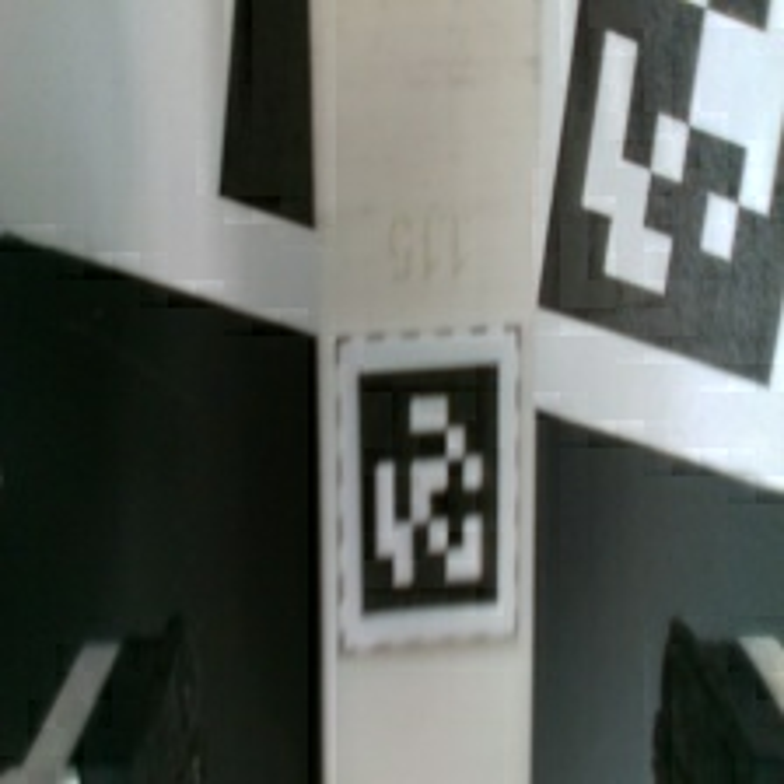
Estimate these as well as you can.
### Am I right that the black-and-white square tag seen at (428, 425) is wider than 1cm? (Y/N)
Y

